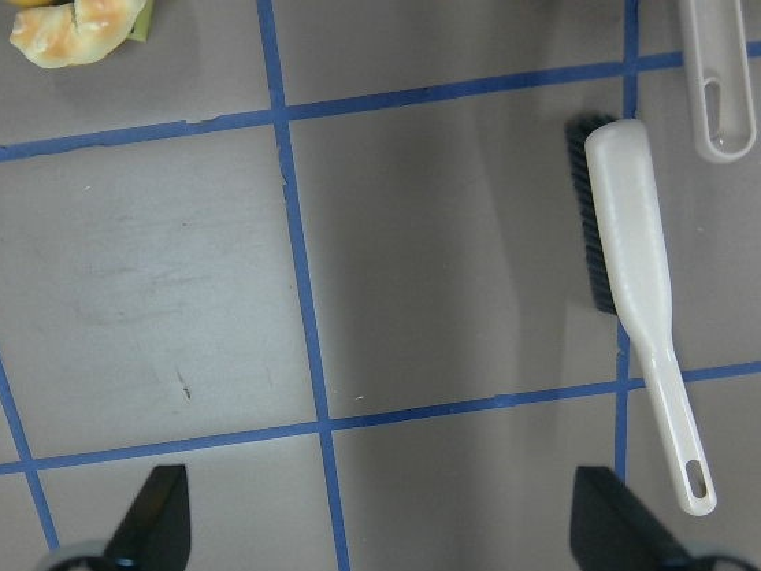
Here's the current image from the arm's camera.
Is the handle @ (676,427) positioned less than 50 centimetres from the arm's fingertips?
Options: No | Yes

Yes

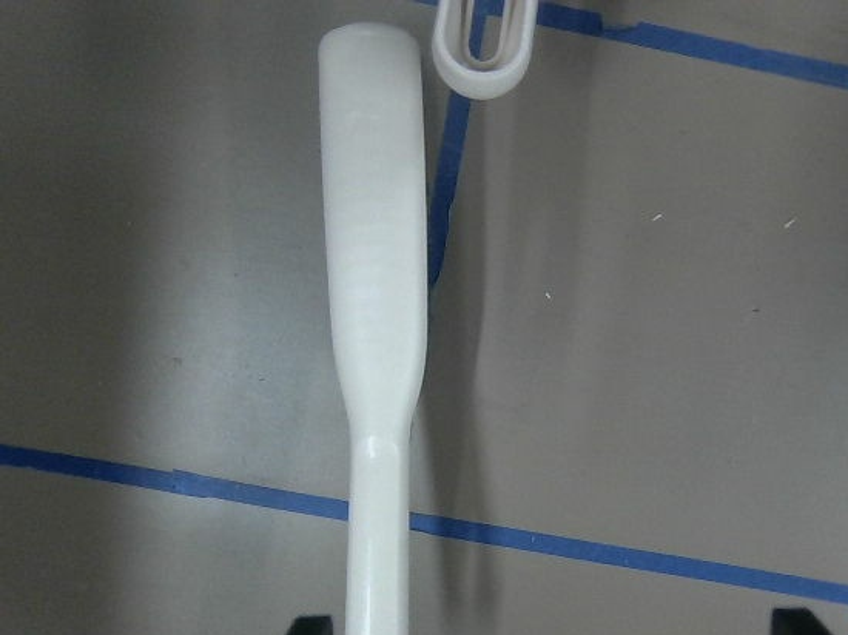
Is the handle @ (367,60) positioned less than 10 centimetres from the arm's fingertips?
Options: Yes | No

No

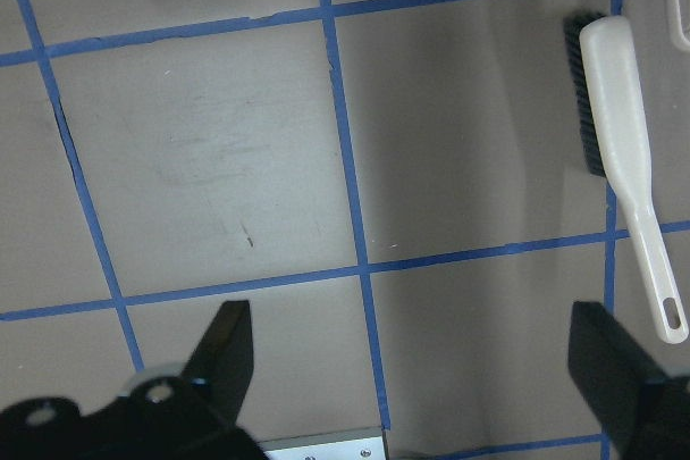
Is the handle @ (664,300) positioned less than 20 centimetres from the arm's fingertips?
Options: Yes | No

No

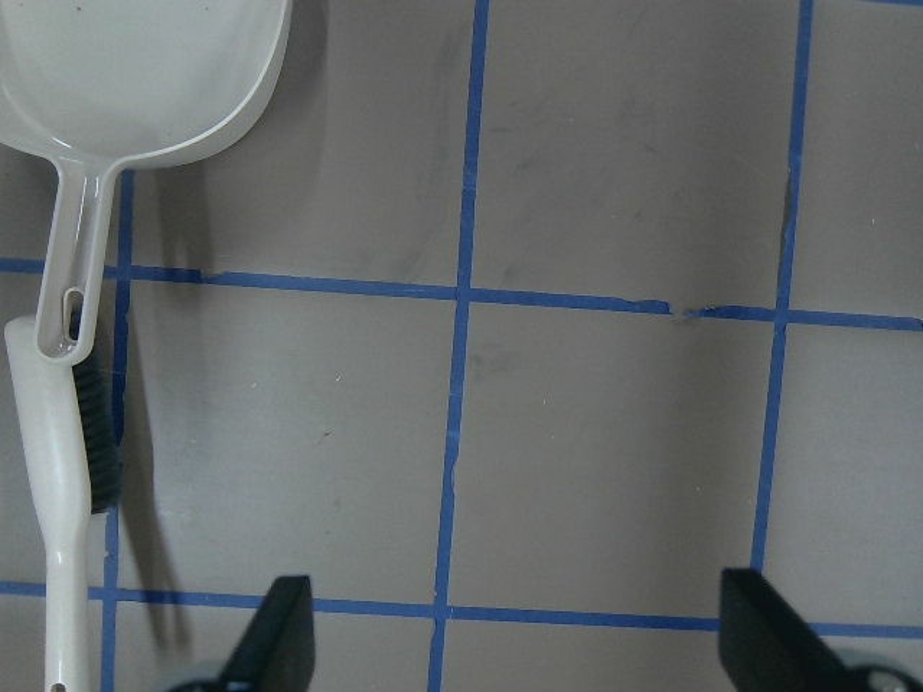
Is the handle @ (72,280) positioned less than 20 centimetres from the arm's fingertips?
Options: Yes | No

No

